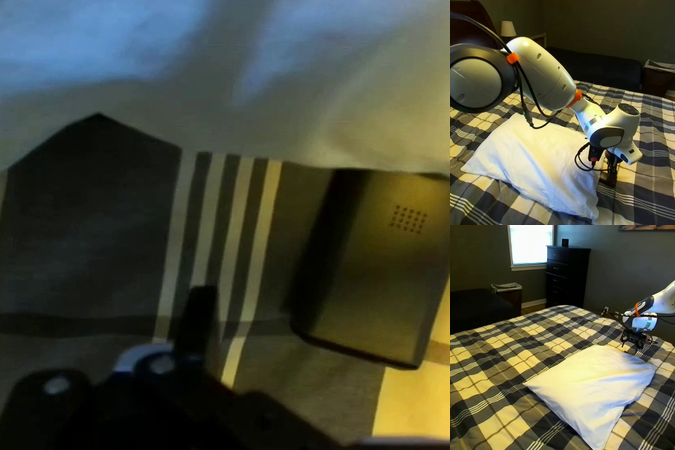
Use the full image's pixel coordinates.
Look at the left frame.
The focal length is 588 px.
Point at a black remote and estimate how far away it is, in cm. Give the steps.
Location: (388, 280)
Edges: (310, 237), (446, 282)
Apparent span = √((446 - 310)² + (282 - 237)²) = 143 px
Physical span ≈ 5.1 cm
Depth = focal length · physical span / apparent span = 588 · 5.1 / 143 = 21.0 cm
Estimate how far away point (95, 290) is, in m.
0.215
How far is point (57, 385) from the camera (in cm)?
10.6
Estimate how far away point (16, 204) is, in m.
0.204
